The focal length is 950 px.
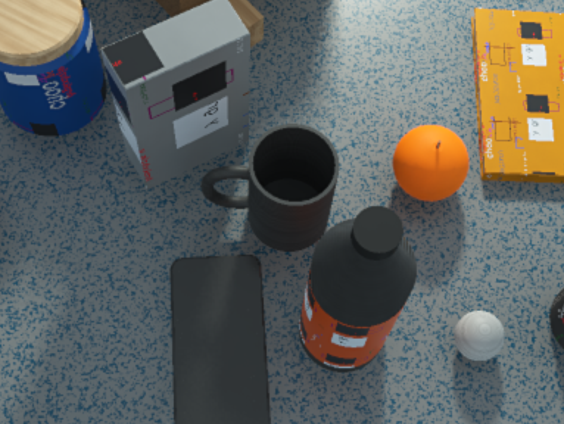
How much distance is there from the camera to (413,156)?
762mm

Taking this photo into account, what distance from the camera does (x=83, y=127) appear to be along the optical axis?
819 millimetres

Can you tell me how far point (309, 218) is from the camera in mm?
724

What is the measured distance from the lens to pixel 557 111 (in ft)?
2.719

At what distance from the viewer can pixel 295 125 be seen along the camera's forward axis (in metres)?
0.719
